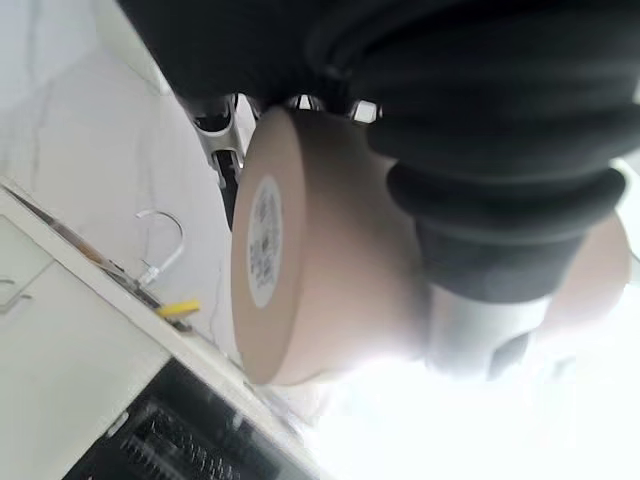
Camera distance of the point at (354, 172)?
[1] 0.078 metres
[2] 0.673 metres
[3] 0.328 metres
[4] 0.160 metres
1
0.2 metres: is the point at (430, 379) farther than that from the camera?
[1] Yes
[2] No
2
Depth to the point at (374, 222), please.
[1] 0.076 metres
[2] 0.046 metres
1
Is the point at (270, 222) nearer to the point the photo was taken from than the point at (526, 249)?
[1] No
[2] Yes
1
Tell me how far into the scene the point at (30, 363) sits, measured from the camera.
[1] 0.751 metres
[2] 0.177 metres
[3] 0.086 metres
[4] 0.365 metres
1
